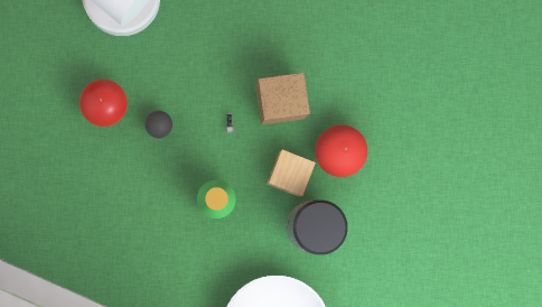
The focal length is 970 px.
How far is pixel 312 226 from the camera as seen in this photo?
4.240 feet

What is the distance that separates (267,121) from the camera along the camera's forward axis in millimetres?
1360

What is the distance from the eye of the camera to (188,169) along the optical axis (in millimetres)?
1395

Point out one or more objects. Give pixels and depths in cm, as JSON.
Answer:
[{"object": "ball", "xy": [158, 124], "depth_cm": 135.6}, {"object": "cube", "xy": [290, 173], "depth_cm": 135.5}]

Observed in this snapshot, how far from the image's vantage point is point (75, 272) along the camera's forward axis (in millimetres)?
1374

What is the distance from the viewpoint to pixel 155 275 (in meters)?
1.382

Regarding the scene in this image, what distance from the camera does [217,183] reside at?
1.302m
